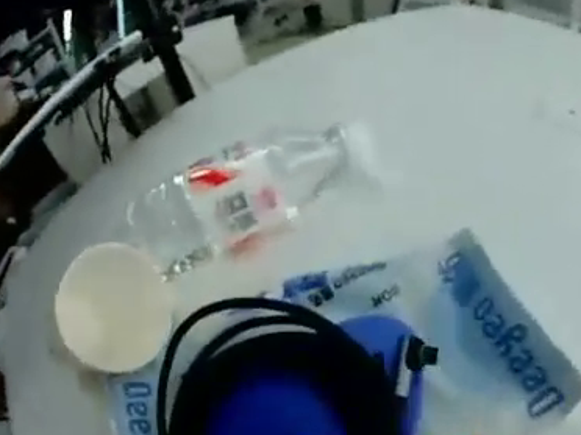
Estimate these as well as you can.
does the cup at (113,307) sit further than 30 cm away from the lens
No.
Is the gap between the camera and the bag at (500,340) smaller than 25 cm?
Yes.
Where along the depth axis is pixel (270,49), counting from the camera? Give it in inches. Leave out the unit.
136.5
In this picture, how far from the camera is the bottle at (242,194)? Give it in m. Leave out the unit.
0.184
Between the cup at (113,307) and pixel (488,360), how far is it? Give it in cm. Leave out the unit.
17.6
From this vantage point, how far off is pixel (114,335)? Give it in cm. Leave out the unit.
14.2
